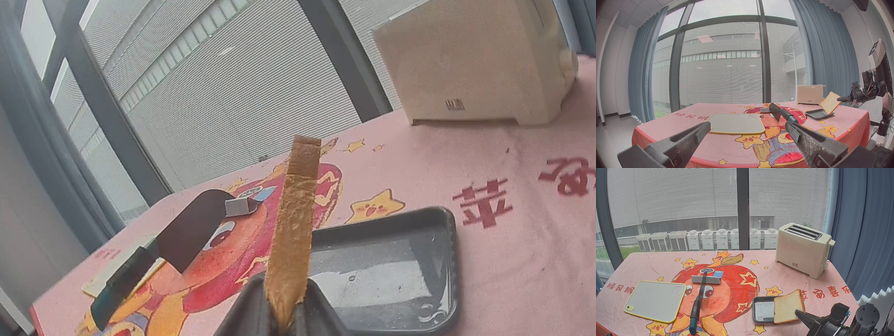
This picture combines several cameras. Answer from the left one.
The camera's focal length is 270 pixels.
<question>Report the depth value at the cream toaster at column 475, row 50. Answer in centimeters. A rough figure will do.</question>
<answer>Approx. 24 cm</answer>
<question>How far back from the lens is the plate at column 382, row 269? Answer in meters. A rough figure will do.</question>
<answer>Approx. 0.18 m</answer>
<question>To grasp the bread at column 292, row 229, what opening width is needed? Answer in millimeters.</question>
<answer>Approx. 12 mm</answer>
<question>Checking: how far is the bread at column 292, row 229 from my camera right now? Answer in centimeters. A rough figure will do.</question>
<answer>Approx. 8 cm</answer>
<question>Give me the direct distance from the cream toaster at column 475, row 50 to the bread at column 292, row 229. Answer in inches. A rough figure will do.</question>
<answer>Approx. 11 in</answer>
